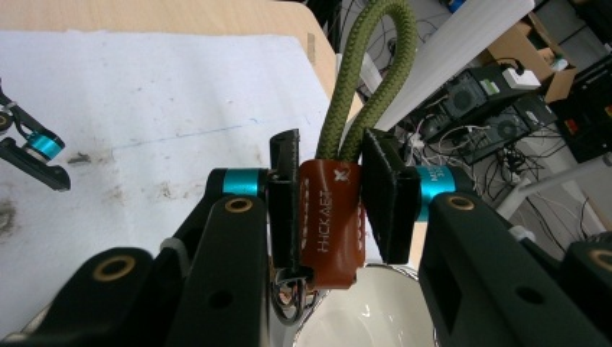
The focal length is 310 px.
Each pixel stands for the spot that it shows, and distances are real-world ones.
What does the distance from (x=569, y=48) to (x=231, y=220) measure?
3135 mm

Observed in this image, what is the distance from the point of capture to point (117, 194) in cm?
26.3

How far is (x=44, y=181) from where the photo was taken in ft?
0.61

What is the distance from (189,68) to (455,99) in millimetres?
1283

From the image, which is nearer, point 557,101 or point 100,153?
point 100,153

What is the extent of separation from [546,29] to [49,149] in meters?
3.08

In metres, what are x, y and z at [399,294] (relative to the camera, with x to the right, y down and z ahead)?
(0.072, 0.093, 0.239)

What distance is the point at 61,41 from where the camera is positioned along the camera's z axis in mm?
301

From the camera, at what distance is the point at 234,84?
0.37m

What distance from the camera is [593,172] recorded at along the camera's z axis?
1295 millimetres

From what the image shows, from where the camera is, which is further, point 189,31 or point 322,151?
point 189,31

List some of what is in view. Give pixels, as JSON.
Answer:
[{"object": "keyring", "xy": [331, 220]}]

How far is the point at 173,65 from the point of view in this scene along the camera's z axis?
0.34m

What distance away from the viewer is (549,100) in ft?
6.59

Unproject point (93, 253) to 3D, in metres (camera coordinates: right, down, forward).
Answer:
(-0.162, 0.061, 0.237)

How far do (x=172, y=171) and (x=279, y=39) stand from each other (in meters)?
0.25

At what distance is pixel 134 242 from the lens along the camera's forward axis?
0.25 meters

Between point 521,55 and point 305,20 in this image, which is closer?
point 305,20
